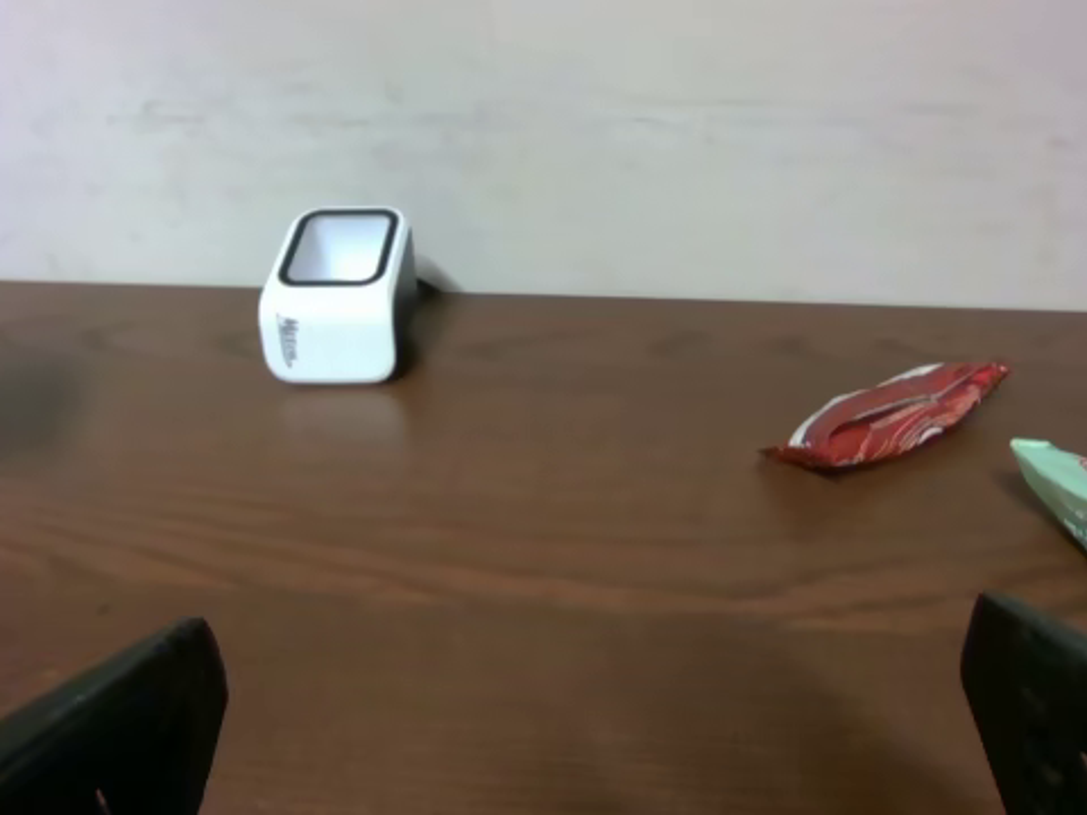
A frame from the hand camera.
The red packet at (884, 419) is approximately 4 centimeters in width.
